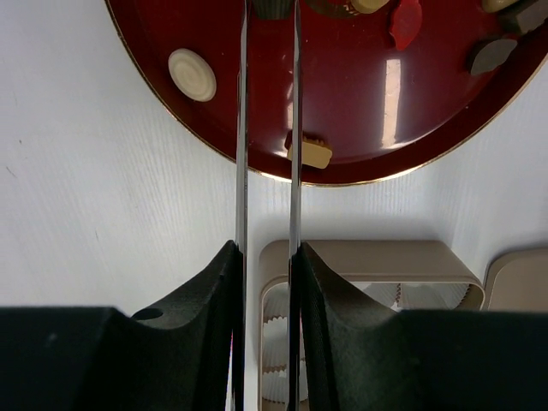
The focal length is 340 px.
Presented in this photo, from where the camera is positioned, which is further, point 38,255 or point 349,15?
point 38,255

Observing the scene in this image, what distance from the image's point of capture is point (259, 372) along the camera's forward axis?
310 millimetres

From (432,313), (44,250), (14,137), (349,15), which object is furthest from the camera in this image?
(44,250)

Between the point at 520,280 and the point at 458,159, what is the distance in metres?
0.148

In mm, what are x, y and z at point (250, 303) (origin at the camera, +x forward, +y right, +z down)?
(335, -24, 96)

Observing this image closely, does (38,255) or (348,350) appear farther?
(38,255)

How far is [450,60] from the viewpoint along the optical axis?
24.3 centimetres

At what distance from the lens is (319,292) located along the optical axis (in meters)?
0.090

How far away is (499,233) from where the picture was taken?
31.3 centimetres

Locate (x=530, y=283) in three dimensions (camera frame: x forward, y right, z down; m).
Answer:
(0.328, 0.252, 0.075)

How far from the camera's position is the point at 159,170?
27.4cm

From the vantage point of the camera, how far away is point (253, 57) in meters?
0.238

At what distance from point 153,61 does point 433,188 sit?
0.244 meters

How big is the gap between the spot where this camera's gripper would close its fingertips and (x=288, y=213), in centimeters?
14.7

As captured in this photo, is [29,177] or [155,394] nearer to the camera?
[155,394]

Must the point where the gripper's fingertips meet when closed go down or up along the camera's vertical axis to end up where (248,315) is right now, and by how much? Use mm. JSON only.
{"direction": "down", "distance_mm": 92}

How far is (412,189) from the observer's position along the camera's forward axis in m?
0.290

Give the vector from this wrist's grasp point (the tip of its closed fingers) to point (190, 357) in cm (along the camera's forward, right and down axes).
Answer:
(-9.7, -1.0, 0.5)

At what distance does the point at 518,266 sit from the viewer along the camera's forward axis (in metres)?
0.318

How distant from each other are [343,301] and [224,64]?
207 millimetres

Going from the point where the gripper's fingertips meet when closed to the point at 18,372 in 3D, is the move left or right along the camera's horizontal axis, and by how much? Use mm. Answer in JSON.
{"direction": "left", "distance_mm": 20}

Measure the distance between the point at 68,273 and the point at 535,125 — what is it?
42.7 centimetres

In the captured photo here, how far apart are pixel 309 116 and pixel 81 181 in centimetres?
19.3

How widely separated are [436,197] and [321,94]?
0.138 meters

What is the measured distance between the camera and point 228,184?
281mm

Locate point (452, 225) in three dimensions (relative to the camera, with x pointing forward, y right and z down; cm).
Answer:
(30.7, 16.3, 1.7)

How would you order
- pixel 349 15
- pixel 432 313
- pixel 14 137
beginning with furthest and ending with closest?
pixel 14 137
pixel 349 15
pixel 432 313
